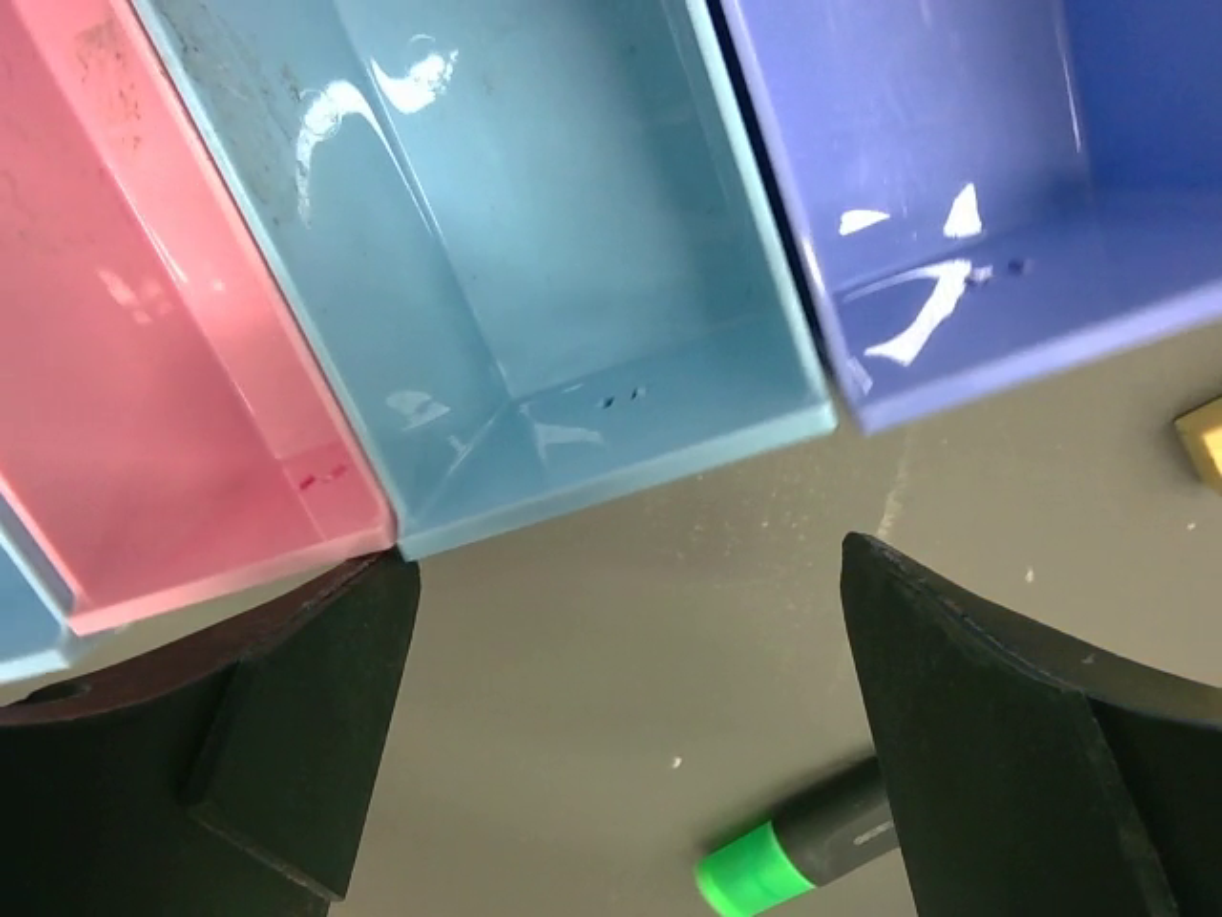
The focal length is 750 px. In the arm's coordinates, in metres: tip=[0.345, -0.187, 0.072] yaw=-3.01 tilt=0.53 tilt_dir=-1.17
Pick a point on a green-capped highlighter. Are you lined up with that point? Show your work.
Green-capped highlighter: at (833, 830)
Spot straight below the gripper: (658, 462)
Gap right in the image ≈ 0.054 m
Gap up in the image ≈ -0.114 m
Image right, in the arm's axes = (cos(yaw), sin(yaw)) = (cos(-3.01), sin(-3.01)) = (-0.991, -0.131)
Image up, in the arm's axes = (-sin(yaw), cos(yaw)) = (0.131, -0.991)
Move = gap right · image right + gap up · image up = 0.054 · (-0.991, -0.131) + (-0.114) · (0.131, -0.991) = (-0.068, 0.106) m
Goal = tip + move = (0.345, -0.187) + (-0.068, 0.106) = (0.277, -0.081) m
Distance to move = √((-0.068)² + 0.106²) = 0.126 m
Lined up (within 0.02 m)? 0.126 ≥ 0.02, so no
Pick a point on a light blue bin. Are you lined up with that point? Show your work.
Light blue bin: at (503, 199)
Spot straight below the gripper: (658, 462)
Gap right in the image ≈ -0.034 m
Gap up in the image ≈ 0.067 m
Image right, in the arm's axes = (cos(yaw), sin(yaw)) = (cos(-3.01), sin(-3.01)) = (-0.991, -0.131)
Image up, in the arm's axes = (-sin(yaw), cos(yaw)) = (0.131, -0.991)
Move = gap right · image right + gap up · image up = -0.034 · (-0.991, -0.131) + 0.067 · (0.131, -0.991) = (0.042, -0.062) m
Goal = tip + move = (0.345, -0.187) + (0.042, -0.062) = (0.387, -0.249) m
Distance to move = √(0.042² + (-0.062)²) = 0.075 m
Lined up (within 0.02 m)? 0.075 ≥ 0.02, so no
